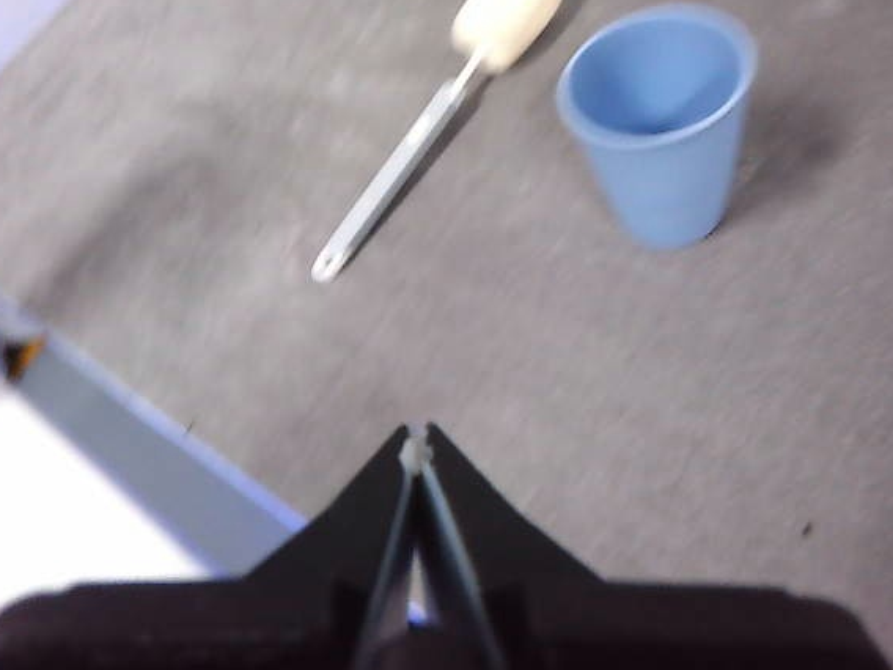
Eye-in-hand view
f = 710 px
Measured from the fingertips, the cup is 29.8 cm away.
Depth-wise, along the approach, the handle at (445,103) lies in front of the fingers by 38.8 cm.
The horizontal and vertical correction to target the handle is 2.0 cm right and 2.6 cm up.
